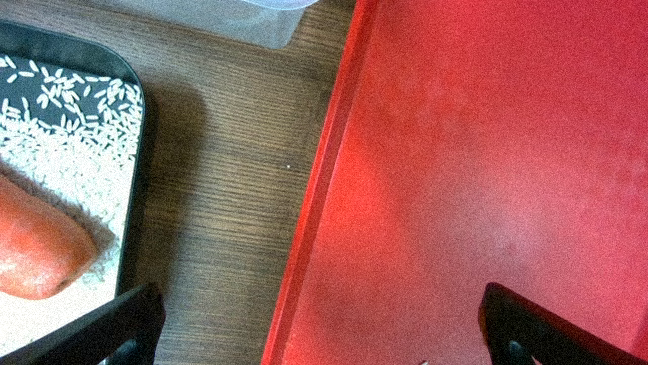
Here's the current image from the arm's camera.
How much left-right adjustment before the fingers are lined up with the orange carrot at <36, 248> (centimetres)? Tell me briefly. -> Best guess: 12.7 cm left.
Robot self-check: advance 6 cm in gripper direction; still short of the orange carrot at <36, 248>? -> nope
